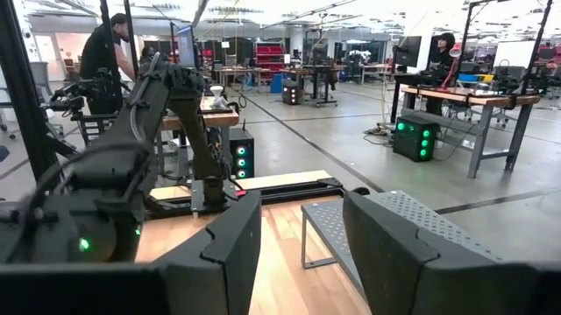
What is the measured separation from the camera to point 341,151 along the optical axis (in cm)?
367.7

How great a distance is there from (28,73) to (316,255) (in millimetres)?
692

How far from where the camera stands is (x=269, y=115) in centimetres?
537.3

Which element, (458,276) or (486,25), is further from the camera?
(486,25)

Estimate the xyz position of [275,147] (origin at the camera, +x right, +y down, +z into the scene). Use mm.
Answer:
(-46, -109, 3819)

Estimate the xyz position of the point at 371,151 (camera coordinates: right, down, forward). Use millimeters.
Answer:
(1198, -49, 3700)

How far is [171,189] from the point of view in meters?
0.867

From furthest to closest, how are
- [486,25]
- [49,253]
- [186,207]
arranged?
[486,25] > [186,207] > [49,253]

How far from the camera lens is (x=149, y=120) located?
0.371 metres

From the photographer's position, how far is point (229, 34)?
534.1 centimetres

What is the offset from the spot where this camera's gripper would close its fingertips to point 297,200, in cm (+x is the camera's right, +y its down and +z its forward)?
(4.3, 11.2, 71.1)

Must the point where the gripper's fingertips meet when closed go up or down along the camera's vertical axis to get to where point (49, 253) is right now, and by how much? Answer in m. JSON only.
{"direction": "down", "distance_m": 0.058}

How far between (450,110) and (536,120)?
3.202 meters

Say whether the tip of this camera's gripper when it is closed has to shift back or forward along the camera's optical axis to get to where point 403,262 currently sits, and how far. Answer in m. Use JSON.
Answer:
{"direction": "back", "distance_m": 0.044}

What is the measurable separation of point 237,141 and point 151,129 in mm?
2222

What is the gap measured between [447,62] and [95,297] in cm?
412.1

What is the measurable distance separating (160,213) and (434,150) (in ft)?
12.229

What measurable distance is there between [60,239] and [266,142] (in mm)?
3815

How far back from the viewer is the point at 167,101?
418 mm

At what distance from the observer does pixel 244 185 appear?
882 millimetres

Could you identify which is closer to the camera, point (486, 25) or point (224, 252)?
point (224, 252)

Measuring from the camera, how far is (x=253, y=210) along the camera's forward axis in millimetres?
86

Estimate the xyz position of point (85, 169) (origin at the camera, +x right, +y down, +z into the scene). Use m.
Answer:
(-0.205, 0.015, 0.299)

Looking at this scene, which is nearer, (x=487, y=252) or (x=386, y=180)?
(x=487, y=252)

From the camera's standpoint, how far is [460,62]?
325.2cm

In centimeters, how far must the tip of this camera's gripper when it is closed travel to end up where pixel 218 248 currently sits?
5.2

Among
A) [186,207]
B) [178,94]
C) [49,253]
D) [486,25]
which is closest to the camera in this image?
[49,253]
